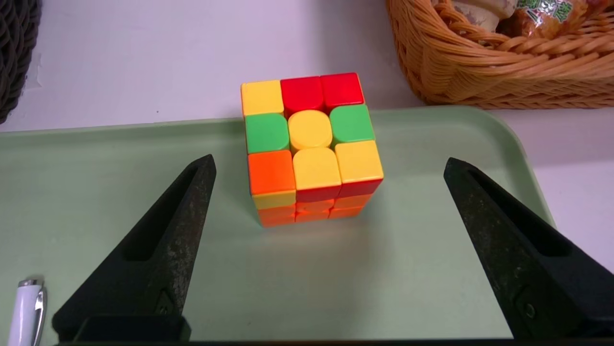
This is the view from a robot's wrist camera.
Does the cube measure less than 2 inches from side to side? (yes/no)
Yes.
